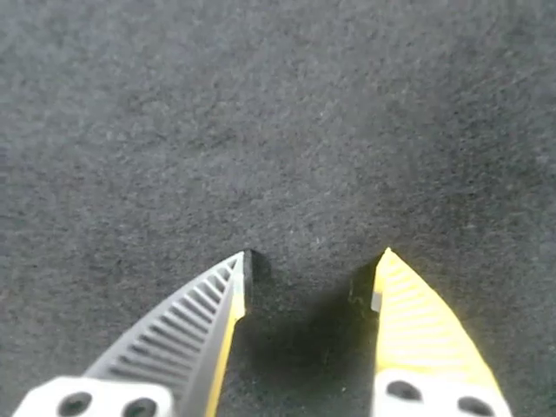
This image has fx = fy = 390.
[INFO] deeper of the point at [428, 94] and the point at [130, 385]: the point at [428, 94]
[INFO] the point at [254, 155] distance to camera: 106 mm
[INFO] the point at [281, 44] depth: 96 mm
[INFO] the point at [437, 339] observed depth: 85 mm
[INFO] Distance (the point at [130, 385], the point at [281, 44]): 81 mm
